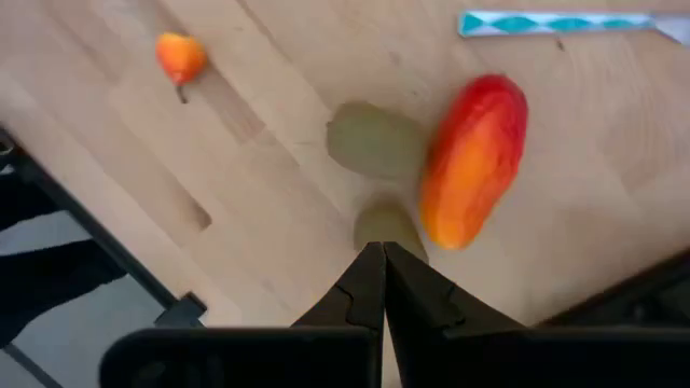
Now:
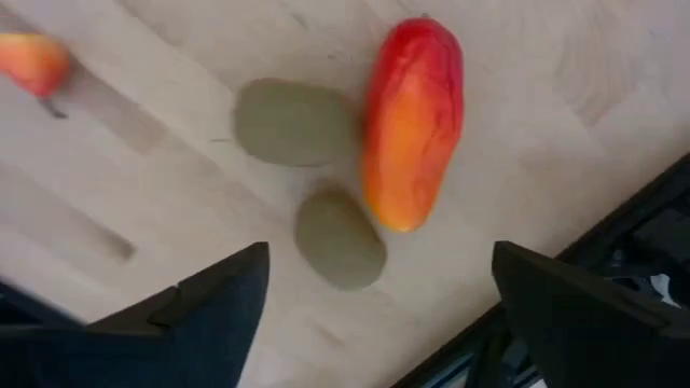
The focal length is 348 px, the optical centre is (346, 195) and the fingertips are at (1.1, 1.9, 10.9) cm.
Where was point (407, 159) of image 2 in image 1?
[466, 189]
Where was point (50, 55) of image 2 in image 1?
[196, 54]
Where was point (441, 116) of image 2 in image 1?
[502, 159]
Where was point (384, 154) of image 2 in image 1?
[447, 182]
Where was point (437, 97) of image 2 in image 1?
[502, 143]
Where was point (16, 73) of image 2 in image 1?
[170, 64]
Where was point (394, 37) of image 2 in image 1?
[472, 87]
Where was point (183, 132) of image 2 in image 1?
[277, 130]
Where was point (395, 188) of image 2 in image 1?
[450, 211]
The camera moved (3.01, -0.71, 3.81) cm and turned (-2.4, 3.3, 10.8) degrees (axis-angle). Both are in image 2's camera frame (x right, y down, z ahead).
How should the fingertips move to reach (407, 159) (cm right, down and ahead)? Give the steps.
In image 1: (466, 189)
Lens distortion: small
Corrected for the turn = (466, 189) rotated by (2.4, -3.3, -10.8) degrees = (440, 155)
Shift in x = 440 - 407 = 33 px
Pixels from centre = 440 - 346 = 94 px
Depth = (focal length × move right - pixels from centre × move ahead) / shift = (348 × 3.01 - 94 × 3.81) / 33 = (1047.48 - 358.14) / 33 = 689.34 / 33 = 20.9 cm
Right of the camera = (x - centre x) × depth / focal length = (407 - 346) × 20.9 / 348 = 3.7 cm
Down from the camera = (y - centre y) × depth / focal length = (159 - 195) × 20.9 / 348 = -2.2 cm
From the fingertips = (right, down, depth) - fingertips = (3.7, -2.2, 20.9) - (1.1, 1.9, 10.9) = (2.6, -4.1, 10.0) cm
Between the fingers? no
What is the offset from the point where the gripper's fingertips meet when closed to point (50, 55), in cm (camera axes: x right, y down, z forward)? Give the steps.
In image 1: (196, 54)
Lens distortion: small
Corrected for the turn = (196, 54) rotated by (2.4, -3.3, -10.8) degrees = (142, 67)
Shift in x = 142 - 50 = 92 px
Pixels from centre = 142 - 346 = -204 px
Depth = (focal length × move right - pixels from centre × move ahead) / shift = (348 × 3.01 - (-204) × 3.81) / 92 = (1047.48 - (-777.24)) / 92 = 1824.72 / 92 = 19.8 cm
Right of the camera ≈ -17.1 cm
Down from the camera ≈ -8.1 cm
From the fingertips = (right, down, depth) - fingertips = (-17.1, -8.1, 19.8) - (1.1, 1.9, 10.9) = (-18.2, -10.0, 8.9) cm
Between the fingers? no
